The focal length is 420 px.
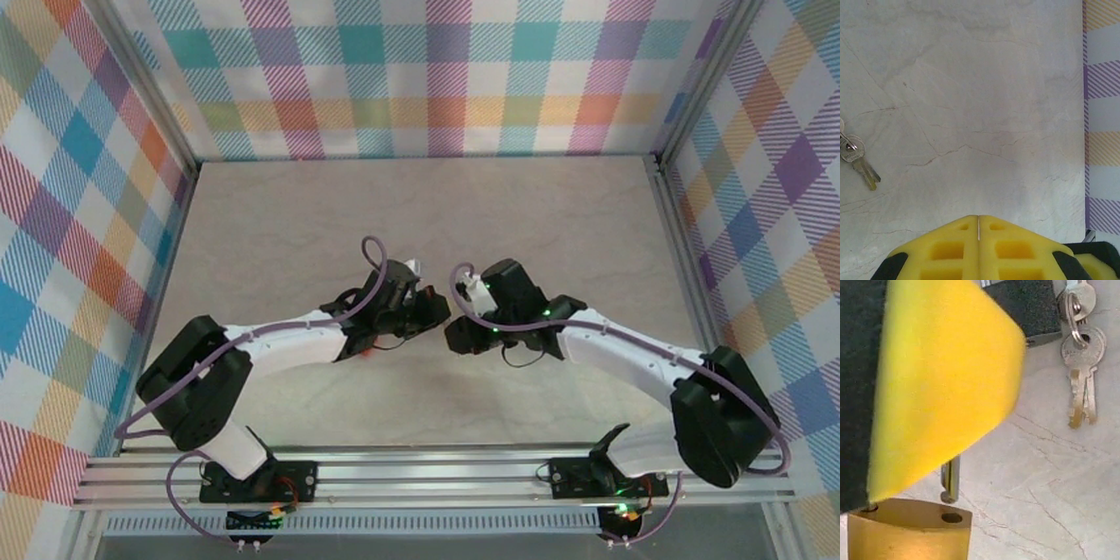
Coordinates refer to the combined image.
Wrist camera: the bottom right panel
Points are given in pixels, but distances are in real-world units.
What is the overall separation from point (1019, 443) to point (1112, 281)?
7.4 centimetres

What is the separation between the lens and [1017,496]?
0.179m

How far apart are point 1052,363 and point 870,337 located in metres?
0.140

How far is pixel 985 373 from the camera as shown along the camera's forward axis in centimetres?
6.7

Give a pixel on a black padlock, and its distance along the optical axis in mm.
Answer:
(1024, 290), 176 mm

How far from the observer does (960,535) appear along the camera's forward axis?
81 millimetres

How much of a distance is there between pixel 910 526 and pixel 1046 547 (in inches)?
4.23

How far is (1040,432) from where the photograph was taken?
0.179m

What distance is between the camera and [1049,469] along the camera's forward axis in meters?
0.176

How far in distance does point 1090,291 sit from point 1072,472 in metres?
0.073

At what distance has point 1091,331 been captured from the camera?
0.578 feet

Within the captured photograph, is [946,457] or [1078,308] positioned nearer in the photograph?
[946,457]

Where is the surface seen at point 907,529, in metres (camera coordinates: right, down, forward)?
(-0.013, 0.021, 0.076)

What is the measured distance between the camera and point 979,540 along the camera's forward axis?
0.593 ft

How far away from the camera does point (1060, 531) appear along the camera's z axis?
0.172m

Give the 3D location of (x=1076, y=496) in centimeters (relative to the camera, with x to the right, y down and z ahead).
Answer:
(3.7, 3.0, 17.2)

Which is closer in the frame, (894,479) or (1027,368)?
(894,479)
